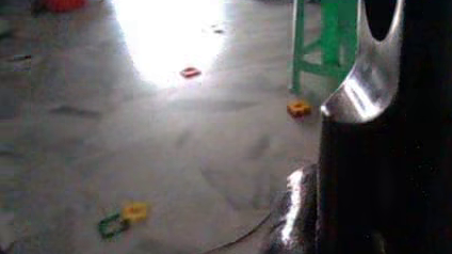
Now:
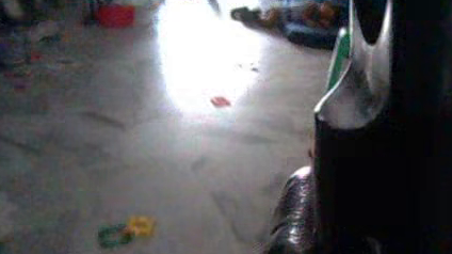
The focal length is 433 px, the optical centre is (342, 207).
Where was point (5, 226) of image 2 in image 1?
[7, 234]
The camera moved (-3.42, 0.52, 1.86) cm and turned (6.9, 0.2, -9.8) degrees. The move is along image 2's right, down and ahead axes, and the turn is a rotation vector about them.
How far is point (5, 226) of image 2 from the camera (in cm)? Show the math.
Match in image 1: (7, 234)
Lens distortion: small
Corrected for the turn = (7, 234) rotated by (-6.9, -0.2, 9.8) degrees = (-2, 228)
Shift in x = -2 - 5 = -7 px, too small to triangulate
Depth by eye ~ 106.5 cm
